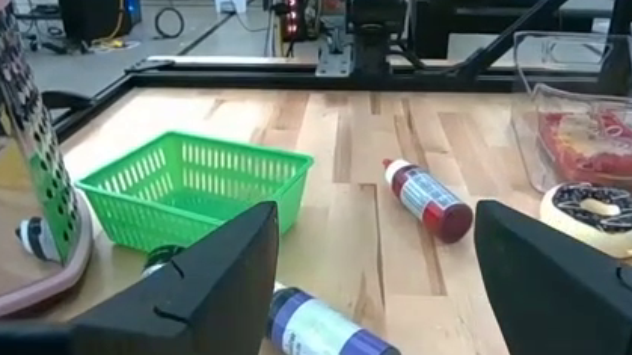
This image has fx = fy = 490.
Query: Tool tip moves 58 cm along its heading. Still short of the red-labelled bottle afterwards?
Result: No.
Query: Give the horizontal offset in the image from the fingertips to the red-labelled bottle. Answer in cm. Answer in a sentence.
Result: Relative to the jaws, the side-to-side position of the red-labelled bottle is 7.5 cm to the right.
